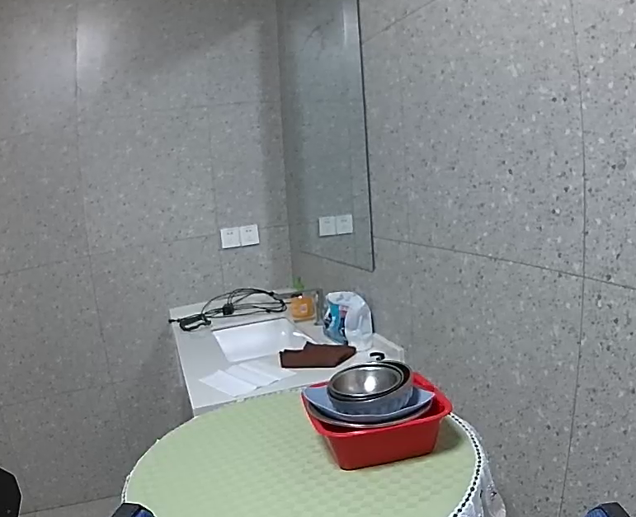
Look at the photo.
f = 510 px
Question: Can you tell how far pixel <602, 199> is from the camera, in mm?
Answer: roughly 672 millimeters

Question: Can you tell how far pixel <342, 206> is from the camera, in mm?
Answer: roughly 1707 millimeters

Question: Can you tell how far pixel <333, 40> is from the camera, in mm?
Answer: roughly 1610 millimeters

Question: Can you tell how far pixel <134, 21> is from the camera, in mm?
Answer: roughly 2040 millimeters

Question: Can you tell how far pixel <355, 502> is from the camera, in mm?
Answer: roughly 635 millimeters

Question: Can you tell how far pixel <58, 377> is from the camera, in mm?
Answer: roughly 2058 millimeters

